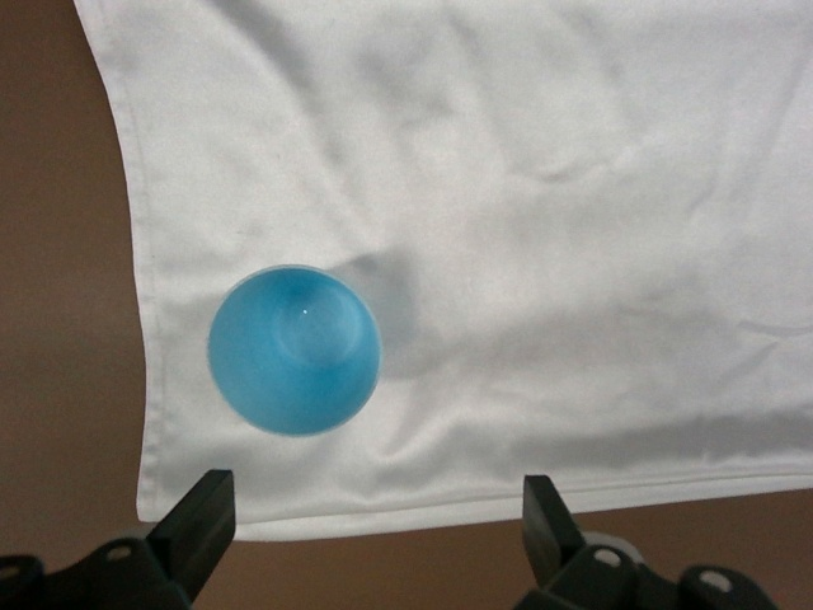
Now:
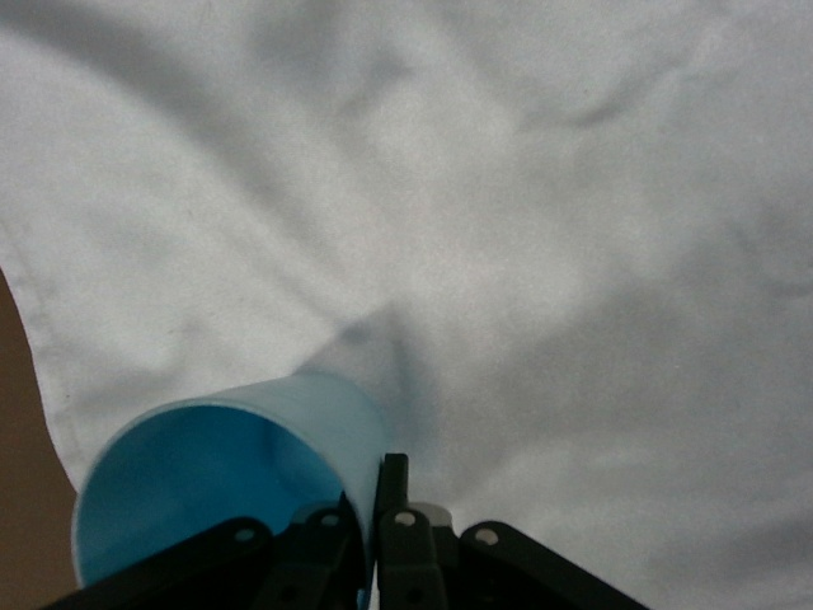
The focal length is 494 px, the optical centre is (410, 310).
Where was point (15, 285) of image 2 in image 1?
[129, 165]
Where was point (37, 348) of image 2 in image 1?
[135, 216]
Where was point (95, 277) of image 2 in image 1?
[195, 179]
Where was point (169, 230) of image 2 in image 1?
[260, 163]
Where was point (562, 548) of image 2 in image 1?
[463, 432]
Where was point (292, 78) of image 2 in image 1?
[375, 89]
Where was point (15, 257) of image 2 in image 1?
[136, 146]
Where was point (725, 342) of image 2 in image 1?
[588, 332]
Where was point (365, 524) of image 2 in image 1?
on the gripper
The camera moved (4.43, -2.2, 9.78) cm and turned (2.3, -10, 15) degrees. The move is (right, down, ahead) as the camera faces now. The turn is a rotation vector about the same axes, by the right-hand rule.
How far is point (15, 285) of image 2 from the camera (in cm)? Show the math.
In image 1: (129, 165)
Lens distortion: small
Without the rotation = (129, 165) rotated by (-2.3, 10, -15) degrees = (212, 257)
Shift in x = 212 − 15 = 197 px
Pixels from centre = 212 − 410 = -198 px
Depth = (focal length × move right − pixels from centre × move ahead) / shift = (494 × 4.43 − (-198) × 9.78) / 197 = (2188.42 − (-1936.44)) / 197 = 4124.86 / 197 = 20.9 cm
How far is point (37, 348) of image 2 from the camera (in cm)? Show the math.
In image 1: (135, 216)
Lens distortion: small
Without the rotation = (135, 216) rotated by (-2.3, 10, -15) degrees = (228, 300)
Shift in x = 228 − 37 = 191 px
Pixels from centre = 228 − 410 = -182 px
Depth = (focal length × move right − pixels from centre × move ahead) / shift = (494 × 4.43 − (-182) × 9.78) / 191 = (2188.42 − (-1779.96)) / 191 = 3968.38 / 191 = 20.8 cm
